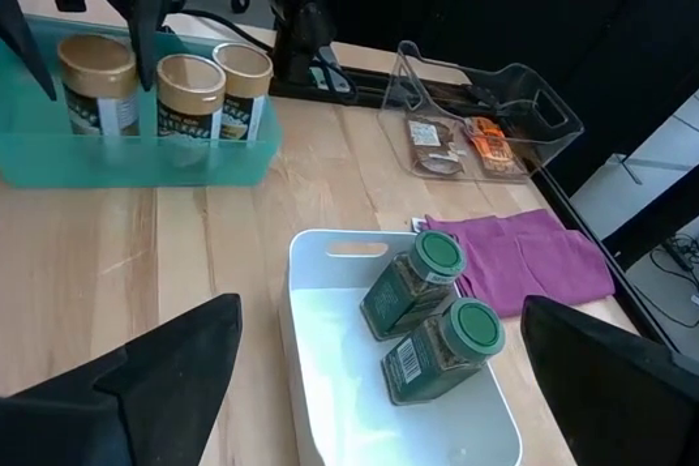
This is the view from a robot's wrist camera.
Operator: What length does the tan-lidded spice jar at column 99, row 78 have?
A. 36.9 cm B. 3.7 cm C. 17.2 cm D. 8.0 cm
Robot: D.
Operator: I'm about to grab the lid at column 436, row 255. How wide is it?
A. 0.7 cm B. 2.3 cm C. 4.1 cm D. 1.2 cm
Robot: C.
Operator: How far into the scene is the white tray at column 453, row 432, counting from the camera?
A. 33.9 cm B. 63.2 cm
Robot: A.
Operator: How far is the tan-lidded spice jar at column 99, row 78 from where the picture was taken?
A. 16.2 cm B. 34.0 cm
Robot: B.
